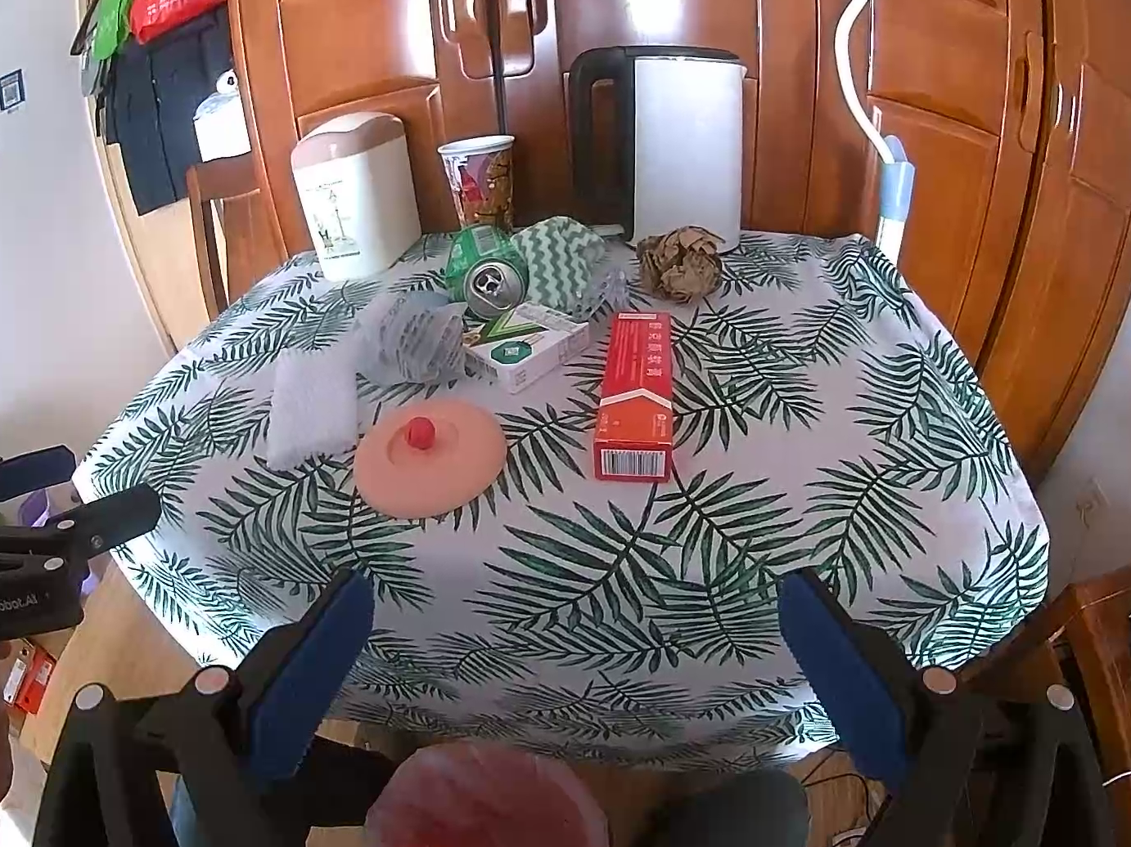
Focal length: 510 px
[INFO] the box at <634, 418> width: 39 millimetres.
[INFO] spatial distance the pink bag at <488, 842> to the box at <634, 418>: 693 millimetres.
